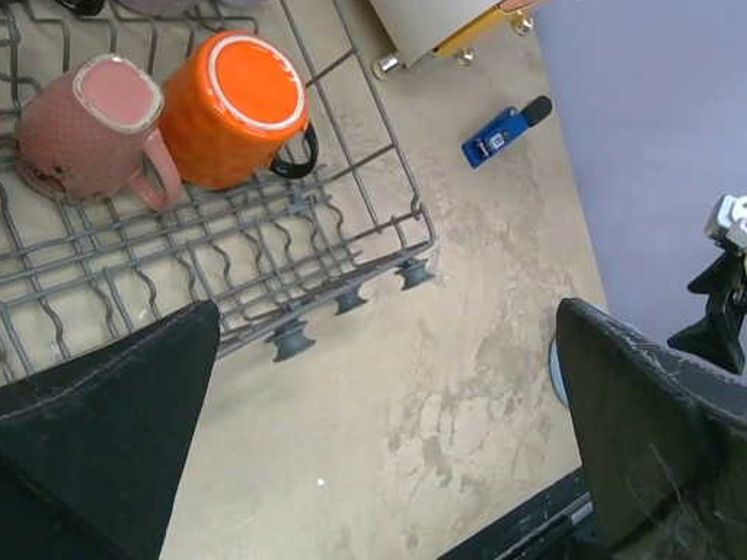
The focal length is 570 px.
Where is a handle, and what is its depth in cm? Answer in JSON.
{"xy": [159, 200], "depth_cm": 36.1}
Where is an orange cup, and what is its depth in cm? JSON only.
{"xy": [233, 98], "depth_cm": 35.8}
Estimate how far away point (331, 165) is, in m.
0.528
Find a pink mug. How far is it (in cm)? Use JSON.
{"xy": [88, 134], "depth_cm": 29.7}
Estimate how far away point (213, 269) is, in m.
0.416
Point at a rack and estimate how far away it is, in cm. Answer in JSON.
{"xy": [72, 277], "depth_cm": 34.9}
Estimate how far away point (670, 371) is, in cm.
9.4
